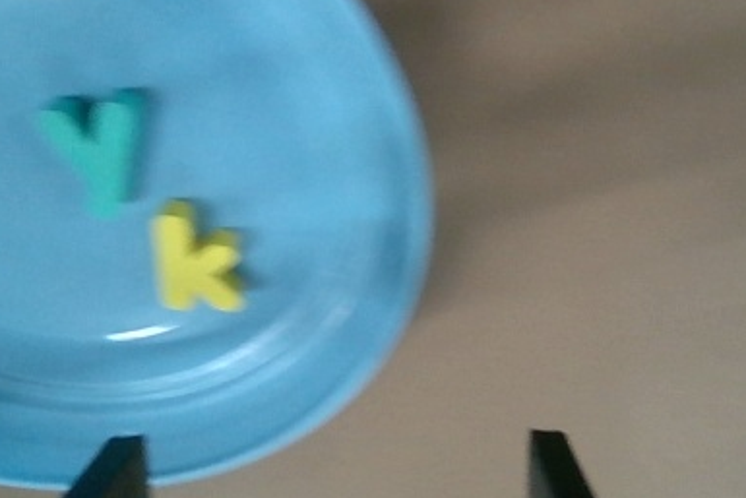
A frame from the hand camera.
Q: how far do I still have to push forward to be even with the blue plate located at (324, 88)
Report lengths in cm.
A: 2.3 centimeters forward.
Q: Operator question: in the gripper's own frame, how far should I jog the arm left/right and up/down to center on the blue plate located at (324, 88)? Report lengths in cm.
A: 0.5 centimeters left and 8.1 centimeters up.
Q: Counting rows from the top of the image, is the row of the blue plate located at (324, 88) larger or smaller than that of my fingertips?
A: Smaller.
